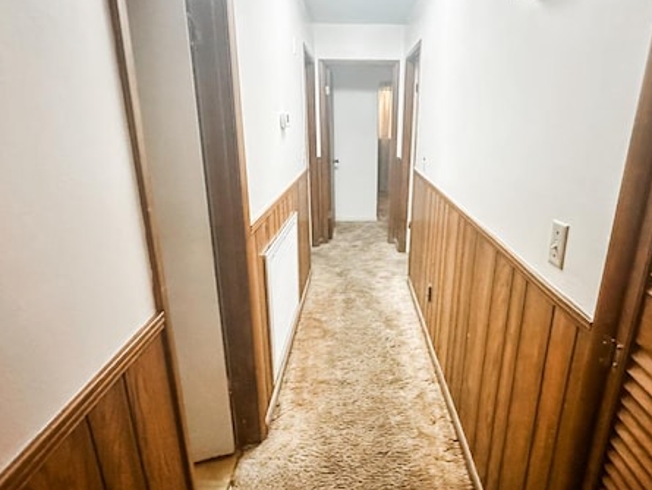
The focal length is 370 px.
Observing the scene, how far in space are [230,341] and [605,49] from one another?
1.56 metres

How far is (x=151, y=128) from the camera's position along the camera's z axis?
133cm

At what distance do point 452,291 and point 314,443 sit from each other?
3.19 feet

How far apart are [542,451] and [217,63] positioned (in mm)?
1530

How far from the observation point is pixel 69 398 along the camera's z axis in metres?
0.62

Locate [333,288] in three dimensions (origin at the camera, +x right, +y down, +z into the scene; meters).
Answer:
(0.09, 0.37, 3.30)

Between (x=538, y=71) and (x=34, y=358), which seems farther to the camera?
(x=538, y=71)

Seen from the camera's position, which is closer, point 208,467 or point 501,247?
point 501,247

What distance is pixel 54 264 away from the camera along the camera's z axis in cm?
59

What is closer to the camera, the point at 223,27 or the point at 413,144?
the point at 223,27

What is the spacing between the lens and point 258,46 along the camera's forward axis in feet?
5.48

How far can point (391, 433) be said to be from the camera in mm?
1804

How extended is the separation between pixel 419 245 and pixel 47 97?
2.54 meters

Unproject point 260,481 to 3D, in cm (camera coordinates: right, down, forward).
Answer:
(-26, 98, 163)

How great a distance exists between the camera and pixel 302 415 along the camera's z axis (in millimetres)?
1942

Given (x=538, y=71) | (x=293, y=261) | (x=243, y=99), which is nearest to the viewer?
(x=538, y=71)

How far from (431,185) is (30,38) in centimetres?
216

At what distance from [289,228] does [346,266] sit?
5.05ft

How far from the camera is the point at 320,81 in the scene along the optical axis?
12.7ft

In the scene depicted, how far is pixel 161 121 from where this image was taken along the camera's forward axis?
1.32 meters

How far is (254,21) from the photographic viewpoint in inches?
63.0

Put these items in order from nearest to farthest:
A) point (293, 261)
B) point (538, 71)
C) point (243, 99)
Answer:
point (538, 71)
point (243, 99)
point (293, 261)

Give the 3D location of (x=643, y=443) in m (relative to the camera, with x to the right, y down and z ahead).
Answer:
(0.59, 0.36, 0.64)
